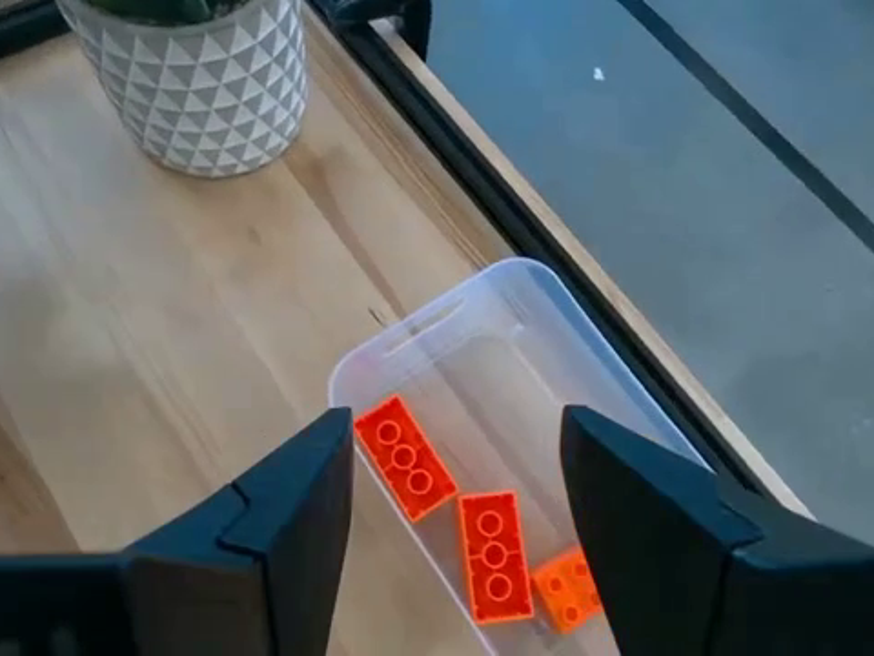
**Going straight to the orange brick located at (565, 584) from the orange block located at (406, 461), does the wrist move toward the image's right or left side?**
right

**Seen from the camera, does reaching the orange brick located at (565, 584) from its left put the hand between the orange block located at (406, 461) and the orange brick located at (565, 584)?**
yes

